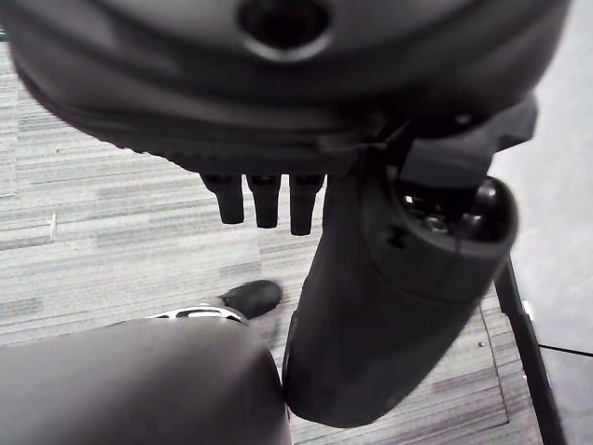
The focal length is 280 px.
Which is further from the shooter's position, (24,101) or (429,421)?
(24,101)

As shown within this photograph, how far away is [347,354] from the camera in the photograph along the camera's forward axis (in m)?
0.076

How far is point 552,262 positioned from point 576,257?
5.3 cm

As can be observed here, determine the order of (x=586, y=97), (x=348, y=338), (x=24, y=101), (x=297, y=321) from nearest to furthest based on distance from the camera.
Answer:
1. (x=348, y=338)
2. (x=297, y=321)
3. (x=586, y=97)
4. (x=24, y=101)

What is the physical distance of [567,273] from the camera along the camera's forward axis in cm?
55.3

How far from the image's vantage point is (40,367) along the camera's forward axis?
0.100 m

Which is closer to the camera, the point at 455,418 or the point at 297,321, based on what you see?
the point at 297,321

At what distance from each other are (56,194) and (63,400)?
26.91 inches

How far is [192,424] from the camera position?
0.093 metres

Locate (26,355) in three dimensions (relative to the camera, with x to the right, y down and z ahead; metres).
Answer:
(-0.109, 0.054, 0.109)

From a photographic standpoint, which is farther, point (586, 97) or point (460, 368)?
point (460, 368)

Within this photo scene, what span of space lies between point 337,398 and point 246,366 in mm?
33

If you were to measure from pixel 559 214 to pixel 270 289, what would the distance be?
60.5 cm

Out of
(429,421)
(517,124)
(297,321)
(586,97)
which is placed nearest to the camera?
(517,124)

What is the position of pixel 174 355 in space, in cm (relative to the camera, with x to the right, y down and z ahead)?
(-5.1, 5.6, 11.5)

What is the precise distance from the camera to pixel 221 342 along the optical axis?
0.367ft

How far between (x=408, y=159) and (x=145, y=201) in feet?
2.200

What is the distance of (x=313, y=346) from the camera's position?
84 millimetres

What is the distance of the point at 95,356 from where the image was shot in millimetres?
109

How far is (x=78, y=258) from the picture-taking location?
1.868 feet

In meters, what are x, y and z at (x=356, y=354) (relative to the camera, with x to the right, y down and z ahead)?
(0.016, 0.036, 0.075)

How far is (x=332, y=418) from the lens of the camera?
0.109m

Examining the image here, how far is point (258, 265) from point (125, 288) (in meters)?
0.275
